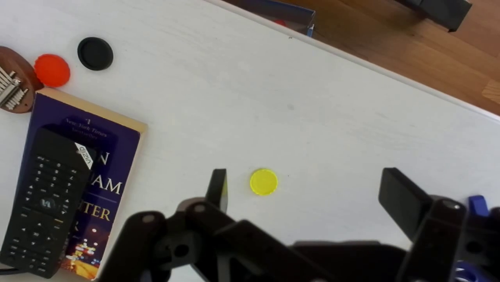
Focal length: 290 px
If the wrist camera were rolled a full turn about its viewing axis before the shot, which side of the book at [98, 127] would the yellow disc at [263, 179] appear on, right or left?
right

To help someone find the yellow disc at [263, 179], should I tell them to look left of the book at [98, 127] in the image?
no

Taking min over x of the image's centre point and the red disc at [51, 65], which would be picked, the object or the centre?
the object

